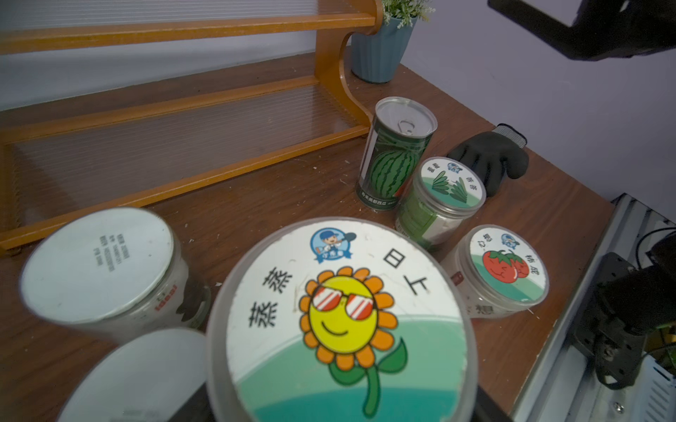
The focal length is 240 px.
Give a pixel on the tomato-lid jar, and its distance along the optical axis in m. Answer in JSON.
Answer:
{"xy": [507, 266], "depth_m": 0.228}

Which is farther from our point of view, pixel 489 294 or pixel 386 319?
pixel 489 294

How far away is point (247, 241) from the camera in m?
0.29

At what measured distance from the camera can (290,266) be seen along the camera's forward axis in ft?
0.28

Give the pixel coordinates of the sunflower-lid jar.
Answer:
(343, 318)

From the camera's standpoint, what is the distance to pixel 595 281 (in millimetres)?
339

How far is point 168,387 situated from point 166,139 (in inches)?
13.20

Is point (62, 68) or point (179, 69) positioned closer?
point (62, 68)

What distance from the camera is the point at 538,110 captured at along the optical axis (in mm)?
532

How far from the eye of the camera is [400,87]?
583 mm

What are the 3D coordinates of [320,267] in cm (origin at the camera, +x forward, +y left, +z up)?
(8.6, 0.7, -1.3)

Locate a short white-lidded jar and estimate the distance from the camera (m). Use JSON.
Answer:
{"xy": [146, 372], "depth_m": 0.127}

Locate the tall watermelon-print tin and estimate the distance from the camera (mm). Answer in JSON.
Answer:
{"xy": [398, 153], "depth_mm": 278}

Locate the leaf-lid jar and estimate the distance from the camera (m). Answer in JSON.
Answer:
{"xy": [448, 183], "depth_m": 0.277}

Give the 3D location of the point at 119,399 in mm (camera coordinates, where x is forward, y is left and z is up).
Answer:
(119, 111, -81)

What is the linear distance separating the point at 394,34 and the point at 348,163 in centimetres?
31.0

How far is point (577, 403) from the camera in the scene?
0.26 meters

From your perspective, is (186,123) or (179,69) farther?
(179,69)

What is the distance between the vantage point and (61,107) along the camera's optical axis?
365mm

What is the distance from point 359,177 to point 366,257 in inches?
10.74

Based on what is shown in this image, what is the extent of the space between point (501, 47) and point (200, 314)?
752 mm

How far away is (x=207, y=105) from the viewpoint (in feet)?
1.31
